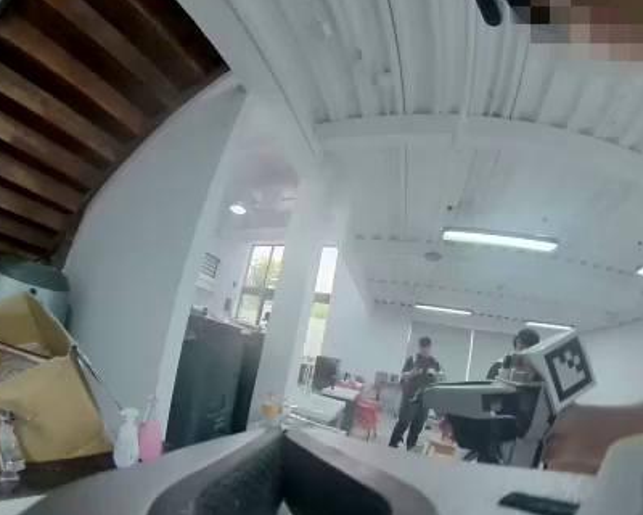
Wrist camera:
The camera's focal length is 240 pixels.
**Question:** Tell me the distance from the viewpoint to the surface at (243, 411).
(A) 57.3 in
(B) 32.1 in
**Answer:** (A)

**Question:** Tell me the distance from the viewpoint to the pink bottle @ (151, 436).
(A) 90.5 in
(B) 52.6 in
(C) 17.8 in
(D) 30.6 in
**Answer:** (C)

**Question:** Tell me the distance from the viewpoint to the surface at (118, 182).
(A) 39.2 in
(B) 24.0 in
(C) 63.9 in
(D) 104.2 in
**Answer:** (C)

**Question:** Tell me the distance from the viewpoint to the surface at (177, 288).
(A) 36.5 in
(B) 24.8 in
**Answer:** (A)

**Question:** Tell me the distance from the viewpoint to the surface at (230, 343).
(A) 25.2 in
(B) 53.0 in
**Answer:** (B)

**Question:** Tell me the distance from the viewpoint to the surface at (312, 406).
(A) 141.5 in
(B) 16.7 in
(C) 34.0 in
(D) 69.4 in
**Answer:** (D)

